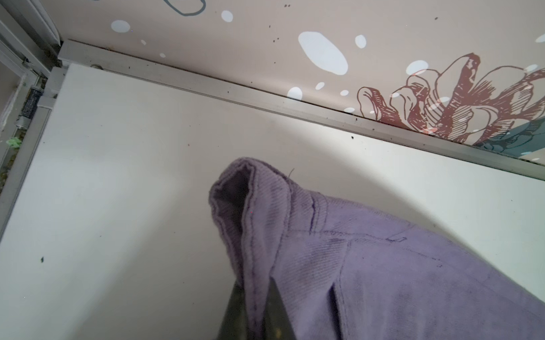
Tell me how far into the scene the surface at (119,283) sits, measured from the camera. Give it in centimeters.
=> The depth is 16.4 cm.
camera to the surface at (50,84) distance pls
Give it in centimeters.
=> I'd estimate 18.8 cm.
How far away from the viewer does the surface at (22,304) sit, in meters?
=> It's roughly 0.144 m from the lens.
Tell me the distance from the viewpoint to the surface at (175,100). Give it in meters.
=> Estimated at 0.205 m.
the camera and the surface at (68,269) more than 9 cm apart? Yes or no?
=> yes
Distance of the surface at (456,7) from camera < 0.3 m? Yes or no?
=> yes
